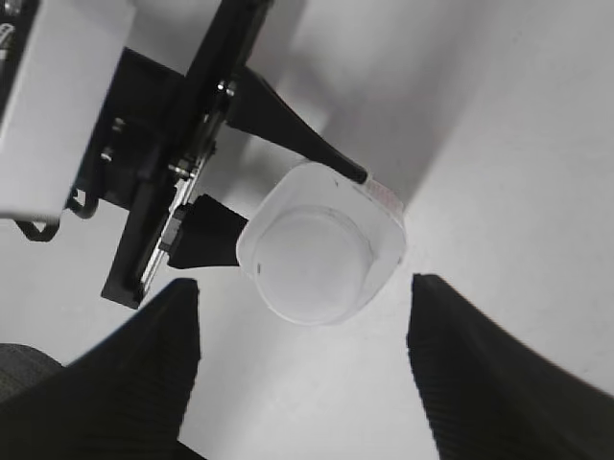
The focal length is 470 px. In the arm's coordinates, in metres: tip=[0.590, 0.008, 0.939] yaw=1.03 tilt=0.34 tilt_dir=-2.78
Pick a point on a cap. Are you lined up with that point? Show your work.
Cap: pixel (309, 267)
Where the gripper would land: (329, 270)
Error right in the image ≈ -0.007 m
Error up in the image ≈ 0.000 m
Image right, in the arm's axes = (cos(yaw), sin(yaw)) = (cos(1.03), sin(1.03)) = (0.515, 0.857)
Image up, in the arm's axes = (-sin(yaw), cos(yaw)) = (-0.857, 0.515)
Move = error right · image right + error up · image up = -0.007 · (0.515, 0.857) + 0.000 · (-0.857, 0.515) = (-0.004, -0.006) m
New position = tip + move = (0.590, 0.008) + (-0.004, -0.006) = (0.586, 0.002) m
Distance to move = √((-0.004)² + (-0.006)²) = 0.007 m
Lined up (within 0.02 m)? 0.007 < 0.02, so yes
